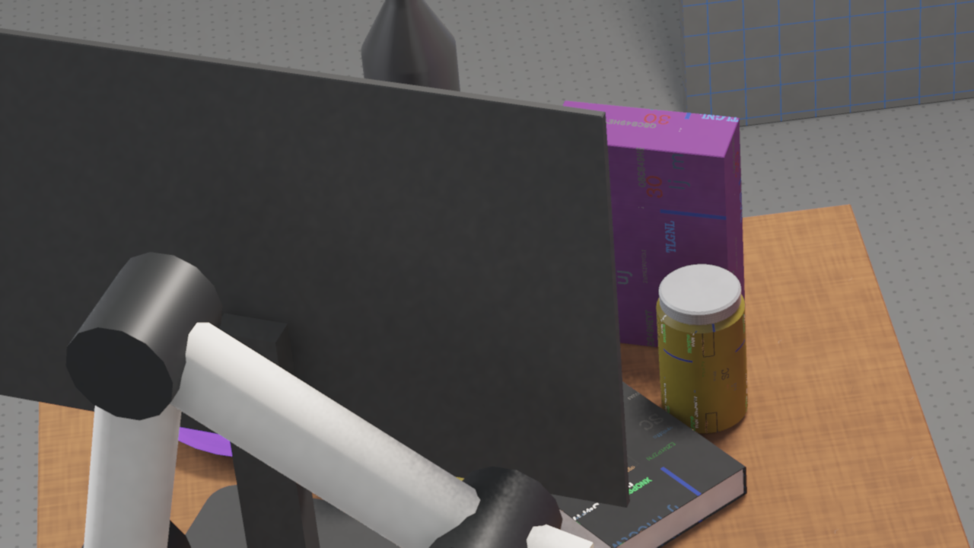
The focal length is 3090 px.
Of pixel (420, 393) and pixel (312, 23), the one in front from the camera's view is pixel (420, 393).
Measured from the camera, the jar located at (702, 348) is 2.67 m away.
Along the camera's viewing axis, pixel (654, 498) is 2.62 m out.
The distance from the camera to pixel (309, 272) is 2.41 m.
